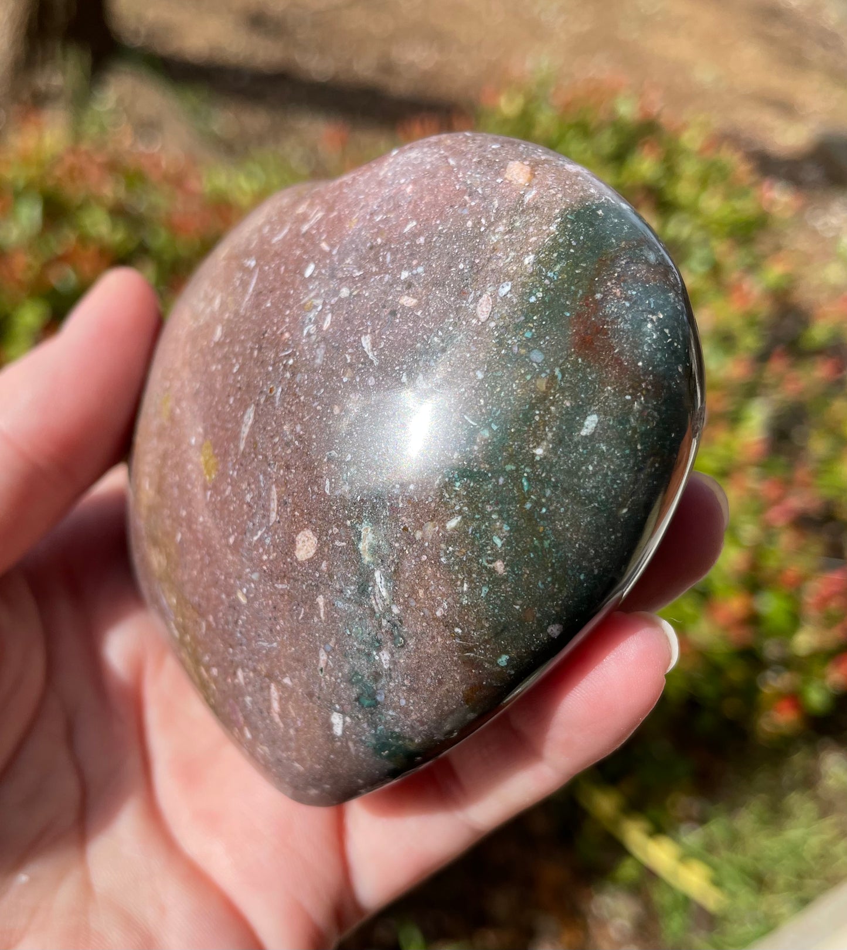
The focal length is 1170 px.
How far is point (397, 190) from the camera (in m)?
0.17
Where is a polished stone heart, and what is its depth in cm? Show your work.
Position in the image: (411, 452)
Opposite edges: (240, 742), (572, 167)
Apparent size = √((572 − 240)² + (742 − 167)²) = 664 px
True size ≈ 9.3 cm
Distance = focal length × true size / apparent size = 1170 × 9.3 / 664 = 16.4 cm
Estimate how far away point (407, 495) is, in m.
0.16
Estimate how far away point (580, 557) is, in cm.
15.8
